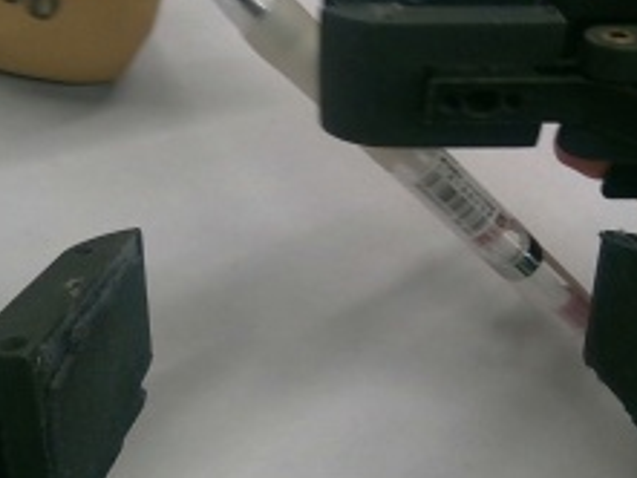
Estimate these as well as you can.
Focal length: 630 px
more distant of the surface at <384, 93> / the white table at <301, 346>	the white table at <301, 346>
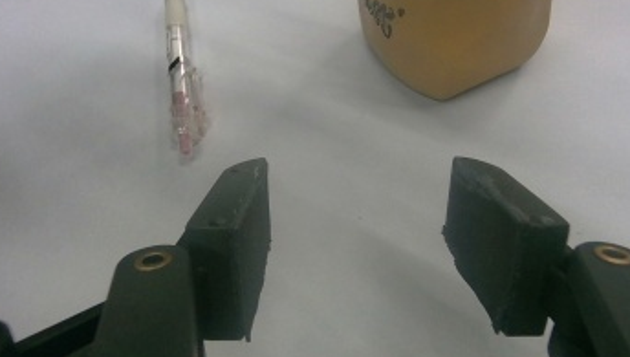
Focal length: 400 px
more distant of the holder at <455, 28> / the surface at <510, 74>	the surface at <510, 74>
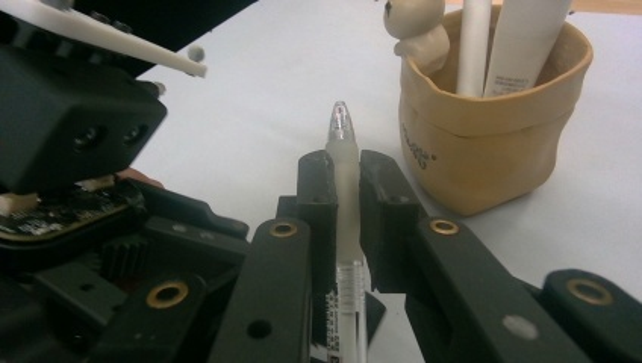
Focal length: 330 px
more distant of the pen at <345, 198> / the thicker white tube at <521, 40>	the thicker white tube
